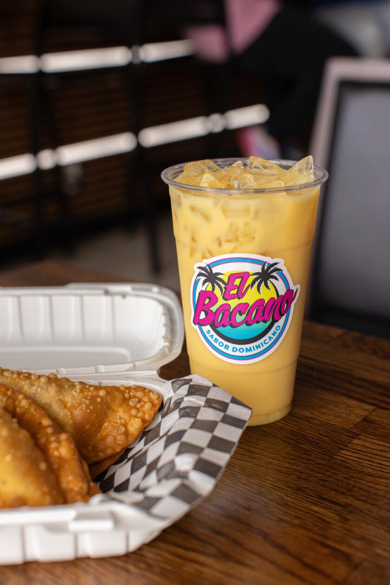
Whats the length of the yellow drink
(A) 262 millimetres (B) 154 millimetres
B

